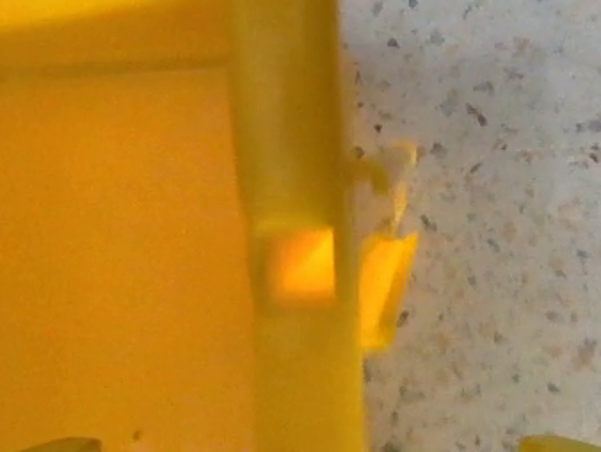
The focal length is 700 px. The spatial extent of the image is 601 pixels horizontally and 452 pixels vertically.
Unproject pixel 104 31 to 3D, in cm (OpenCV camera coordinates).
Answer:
(-2.3, -2.3, 8.0)

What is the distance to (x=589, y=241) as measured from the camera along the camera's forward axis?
0.130m

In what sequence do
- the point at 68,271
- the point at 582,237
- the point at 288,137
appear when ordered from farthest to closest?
the point at 68,271
the point at 582,237
the point at 288,137

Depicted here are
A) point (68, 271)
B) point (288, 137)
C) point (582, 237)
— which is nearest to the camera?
point (288, 137)

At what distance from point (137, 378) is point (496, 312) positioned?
7.7 centimetres

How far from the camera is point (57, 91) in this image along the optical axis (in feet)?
0.479

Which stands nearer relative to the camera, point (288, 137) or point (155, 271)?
point (288, 137)

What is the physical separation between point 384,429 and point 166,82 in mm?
84

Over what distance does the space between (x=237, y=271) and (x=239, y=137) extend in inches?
3.29

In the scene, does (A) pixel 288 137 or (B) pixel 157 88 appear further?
(B) pixel 157 88

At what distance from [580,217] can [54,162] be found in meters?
0.108

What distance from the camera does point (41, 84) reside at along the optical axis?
0.481 feet

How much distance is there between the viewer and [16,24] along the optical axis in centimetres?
7.0

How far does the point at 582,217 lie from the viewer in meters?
0.130

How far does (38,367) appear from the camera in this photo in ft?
0.516

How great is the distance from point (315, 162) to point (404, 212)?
7.9 centimetres

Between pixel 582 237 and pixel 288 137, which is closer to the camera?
pixel 288 137

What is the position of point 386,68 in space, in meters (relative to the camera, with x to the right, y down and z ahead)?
(0.017, -0.030, 0.133)

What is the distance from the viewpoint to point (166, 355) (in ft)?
0.492

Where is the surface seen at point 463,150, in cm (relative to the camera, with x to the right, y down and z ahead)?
(3.1, -1.4, 13.3)

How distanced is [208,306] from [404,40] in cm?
6.7

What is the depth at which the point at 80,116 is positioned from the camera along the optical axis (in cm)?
14.6

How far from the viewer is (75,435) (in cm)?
15.8
